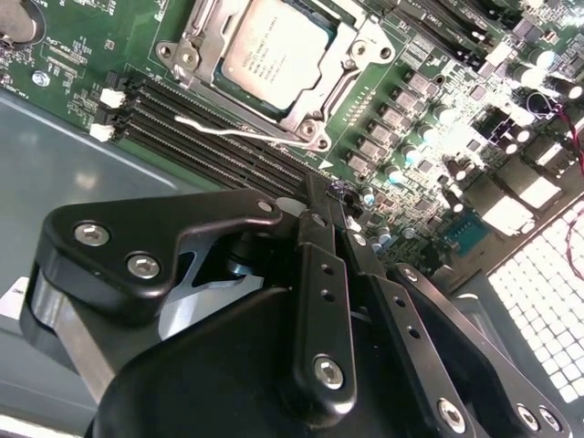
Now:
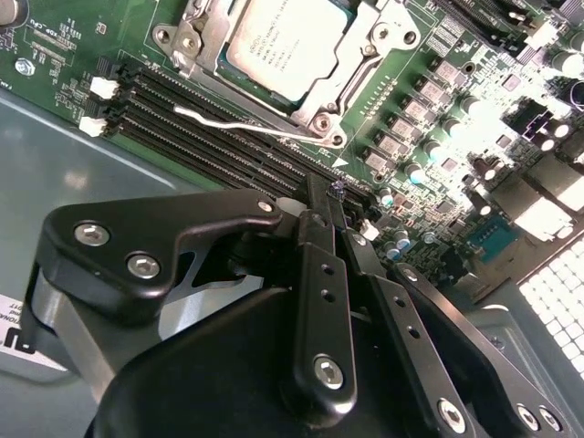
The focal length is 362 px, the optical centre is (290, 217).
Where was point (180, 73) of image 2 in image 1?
[180, 84]
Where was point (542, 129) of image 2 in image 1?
[507, 134]
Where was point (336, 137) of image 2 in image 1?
[321, 141]
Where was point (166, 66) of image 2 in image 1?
[168, 78]
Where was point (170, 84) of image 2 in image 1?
[171, 94]
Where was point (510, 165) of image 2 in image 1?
[480, 167]
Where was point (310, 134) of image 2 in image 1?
[298, 139]
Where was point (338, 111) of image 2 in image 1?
[322, 118]
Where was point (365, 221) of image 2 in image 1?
[349, 217]
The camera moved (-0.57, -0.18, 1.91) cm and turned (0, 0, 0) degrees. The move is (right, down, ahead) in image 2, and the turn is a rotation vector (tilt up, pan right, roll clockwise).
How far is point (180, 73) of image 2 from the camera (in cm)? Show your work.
In image 1: (180, 84)
Lens distortion: small
Corrected for the turn = (180, 84) rotated by (0, 0, 0) degrees = (180, 84)
Parallax in y = 84 − 73 = 11 px
Pixels from centre = 84 − 217 = -133 px
Depth = (focal length × move down − pixels from centre × move ahead) / parallax = (362 × (-0.18) − (-133) × 1.91) / 11 = (-65.16 − (-254.03)) / 11 = 188.87 / 11 = 17.2 cm
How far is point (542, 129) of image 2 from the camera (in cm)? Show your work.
In image 1: (507, 134)
Lens distortion: small
Corrected for the turn = (507, 134) rotated by (0, 0, 0) degrees = (507, 134)
Parallax in x = 507 − 542 = -35 px
Pixels from centre = 507 − 290 = 217 px
Depth = (focal length × move right − pixels from centre × move ahead) / parallax = (362 × (-0.57) − 217 × 1.91) / (-35) = (-206.34 − 414.47) / (-35) = -620.81 / (-35) = 17.7 cm
